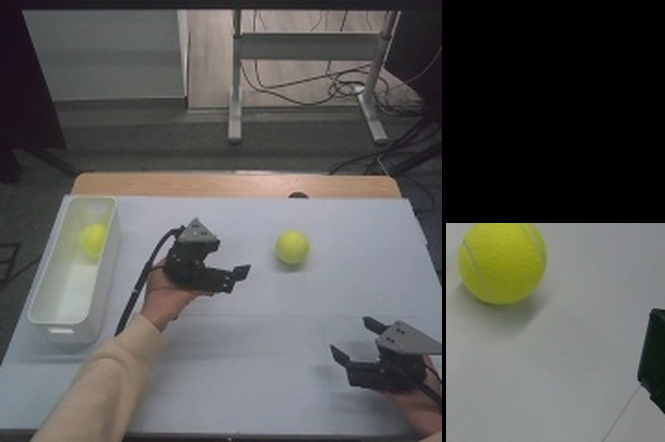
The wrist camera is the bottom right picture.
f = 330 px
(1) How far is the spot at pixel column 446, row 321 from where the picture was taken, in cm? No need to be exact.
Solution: ~24 centimeters
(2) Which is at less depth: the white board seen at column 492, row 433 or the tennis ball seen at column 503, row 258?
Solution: The white board
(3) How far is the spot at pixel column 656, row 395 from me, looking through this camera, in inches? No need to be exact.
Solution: ~4 inches
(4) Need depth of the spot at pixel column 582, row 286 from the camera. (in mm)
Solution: ~312 millimeters
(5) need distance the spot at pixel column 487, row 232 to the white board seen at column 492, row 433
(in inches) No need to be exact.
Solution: ~5 inches
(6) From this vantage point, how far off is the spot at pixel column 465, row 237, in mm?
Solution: ~234 millimeters
